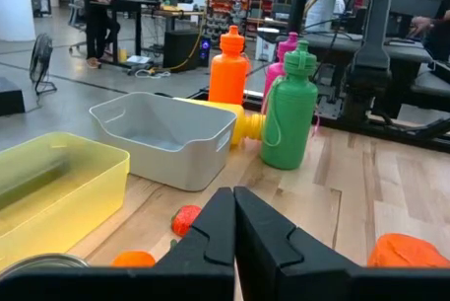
Determine the length of the green plastic squeeze bottle. Give it in millimetres.
Answer: Roughly 194 mm.
Based on this photo, what's the distance between the green plastic squeeze bottle at [292, 97] and the grey plastic tub at [172, 131]? Give it in millimetres.
Answer: Looks like 211 mm.
Distance of the shallow yellow translucent plastic bin from the lens? Give it in millimetres.
Answer: Its depth is about 362 mm.
What's the minimum gripper opening that fits around the green plastic squeeze bottle? Give it in millimetres.
Answer: It's about 69 mm across.
In terms of depth, which comes first from the camera: the green plastic squeeze bottle or the grey plastic tub?
Answer: The green plastic squeeze bottle is nearer.
